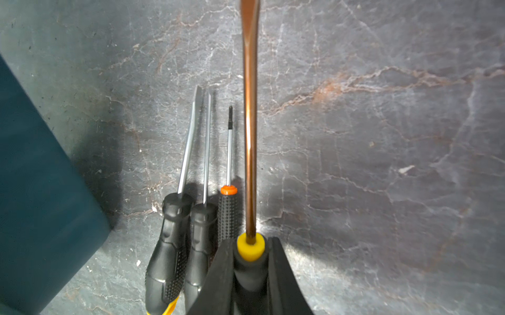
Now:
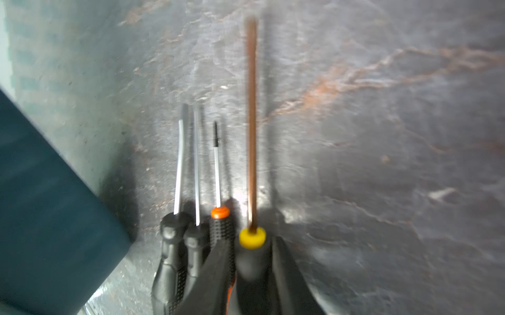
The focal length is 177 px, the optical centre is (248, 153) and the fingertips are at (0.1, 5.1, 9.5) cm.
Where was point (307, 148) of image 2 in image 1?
[313, 135]
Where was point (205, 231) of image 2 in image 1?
[213, 208]
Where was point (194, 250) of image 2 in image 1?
[201, 225]
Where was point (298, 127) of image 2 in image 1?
[308, 117]
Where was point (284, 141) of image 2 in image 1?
[294, 127]
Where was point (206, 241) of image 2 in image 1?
[214, 217]
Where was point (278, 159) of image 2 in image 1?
[288, 143]
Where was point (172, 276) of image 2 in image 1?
[172, 254]
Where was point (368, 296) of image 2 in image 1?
[352, 249]
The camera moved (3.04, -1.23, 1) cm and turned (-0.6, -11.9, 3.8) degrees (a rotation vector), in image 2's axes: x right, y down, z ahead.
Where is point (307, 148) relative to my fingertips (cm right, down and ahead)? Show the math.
Match in image 1: (313, 135)
Lens distortion: small
Without the rotation = (313, 135) rotated by (0.6, 11.9, -3.8) degrees = (357, 125)
Disparity in x = 357 - 307 = 50 px
Pixels from centre = 357 - 248 = 109 px
Depth = (focal length × move right - pixels from centre × move ahead) / disparity = (177 × 3.04 - 109 × 1) / 50 = (538.08 - 109) / 50 = 429.08 / 50 = 8.6 cm
Right of the camera = (x - centre x) × depth / focal length = (307 - 248) × 8.6 / 177 = 2.9 cm
Down from the camera = (y - centre y) × depth / focal length = (148 - 153) × 8.6 / 177 = -0.2 cm
From the fingertips = (right, down, depth) - fingertips = (2.9, -0.2, 8.6) - (0.1, 5.1, 9.5) = (2.8, -5.3, -0.9) cm
Would the fingertips close on that exact spot? no
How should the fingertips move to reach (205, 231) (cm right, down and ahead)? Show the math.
Match in image 1: (213, 208)
Lens distortion: small
Without the rotation = (213, 208) rotated by (0.6, 11.9, -3.8) degrees = (254, 206)
Disparity in x = 254 - 205 = 49 px
Pixels from centre = 254 - 248 = 6 px
Depth = (focal length × move right - pixels from centre × move ahead) / disparity = (177 × 3.04 - 6 × 1) / 49 = (538.08 - 6) / 49 = 532.08 / 49 = 10.9 cm
Right of the camera ≈ -2.6 cm
Down from the camera ≈ 4.5 cm
From the fingertips = (right, down, depth) - fingertips = (-2.6, 4.5, 10.9) - (0.1, 5.1, 9.5) = (-2.7, -0.6, 1.4) cm
Would the fingertips close on that exact spot? maybe
